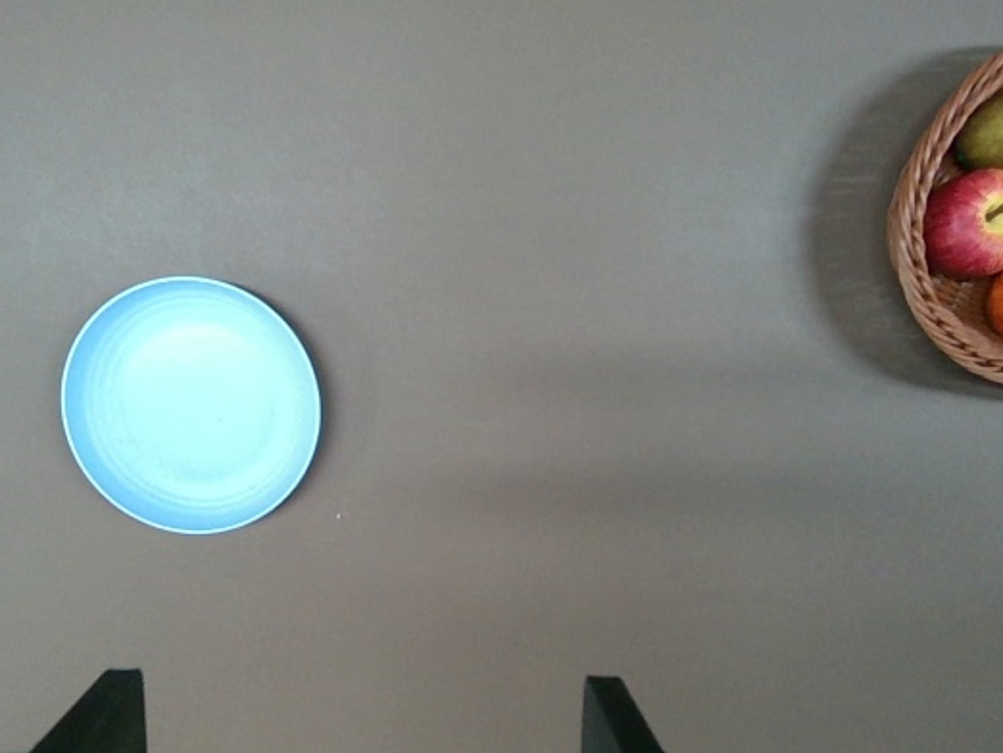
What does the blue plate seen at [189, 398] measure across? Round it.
0.20 m
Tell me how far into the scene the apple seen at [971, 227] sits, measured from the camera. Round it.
0.49 m
